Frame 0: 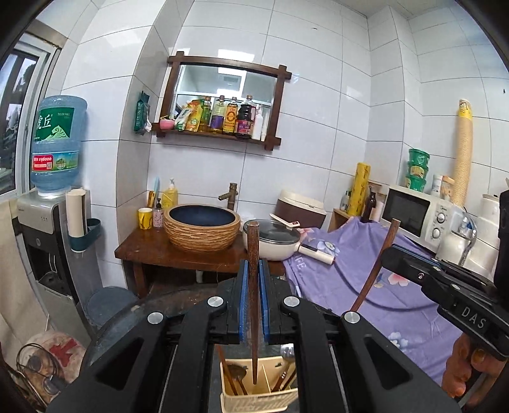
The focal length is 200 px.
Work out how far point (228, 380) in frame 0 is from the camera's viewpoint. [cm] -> 22.4 centimetres
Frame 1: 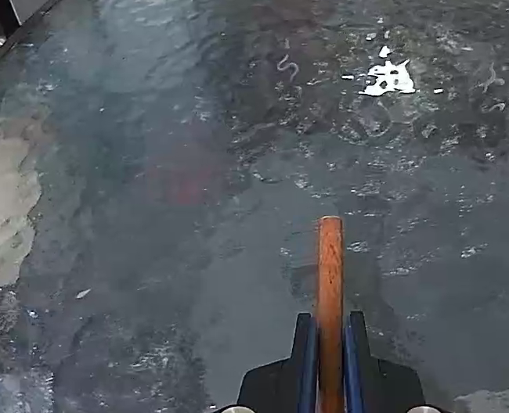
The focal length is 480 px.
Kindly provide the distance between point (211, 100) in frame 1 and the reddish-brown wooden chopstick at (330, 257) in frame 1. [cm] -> 10.0 centimetres
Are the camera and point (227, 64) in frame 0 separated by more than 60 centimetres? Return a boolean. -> true
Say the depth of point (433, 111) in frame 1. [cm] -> 17.8 centimetres
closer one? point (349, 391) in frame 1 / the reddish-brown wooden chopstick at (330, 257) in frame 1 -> point (349, 391) in frame 1
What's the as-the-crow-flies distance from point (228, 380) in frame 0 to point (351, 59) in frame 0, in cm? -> 185.5 centimetres
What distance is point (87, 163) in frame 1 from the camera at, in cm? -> 19.3 centimetres
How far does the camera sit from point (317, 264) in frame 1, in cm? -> 14.5 centimetres
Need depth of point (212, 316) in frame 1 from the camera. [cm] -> 14.2 centimetres
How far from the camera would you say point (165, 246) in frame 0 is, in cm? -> 85.2 centimetres
